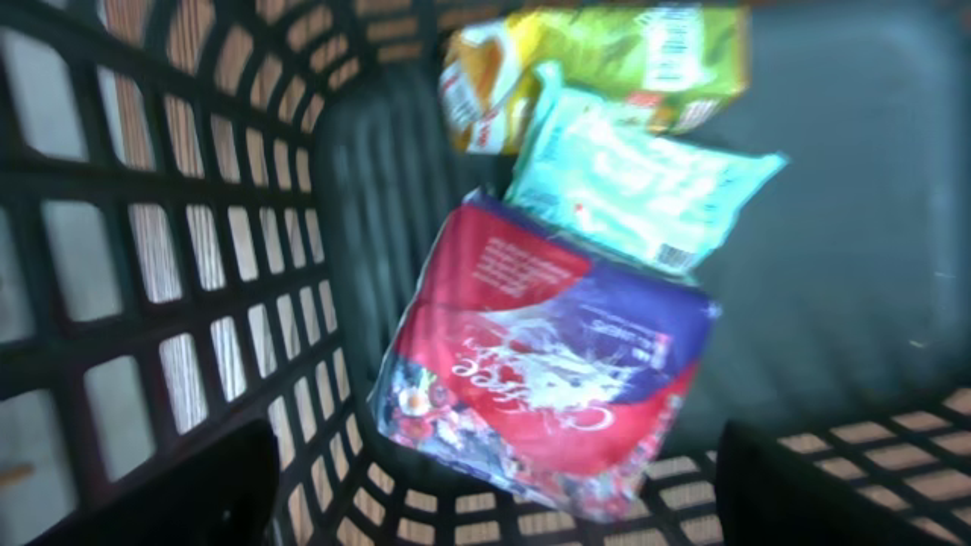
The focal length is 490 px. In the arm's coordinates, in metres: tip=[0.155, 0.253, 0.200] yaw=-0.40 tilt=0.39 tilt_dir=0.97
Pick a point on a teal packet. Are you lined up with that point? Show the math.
Teal packet: pixel (634, 190)
Where the gripper would land: (461, 328)
Error right in the picture ≈ 0.084 m
Error up in the picture ≈ 0.065 m
Picture right, in the arm's axes = (cos(yaw), sin(yaw)) = (cos(-0.40), sin(-0.40)) = (0.921, -0.389)
Picture up, in the arm's axes = (-sin(yaw), cos(yaw)) = (0.389, 0.921)
Move = error right * picture right + error up * picture up = 0.084 * (0.921, -0.389) + 0.065 * (0.389, 0.921) = (0.103, 0.027) m
Goal = tip + move = (0.155, 0.253) + (0.103, 0.027) = (0.258, 0.280) m
Length of the move = sqrt(0.103^2 + 0.027^2) = 0.106 m
Lined up (within 0.02 m)? 0.106 >= 0.02, so no
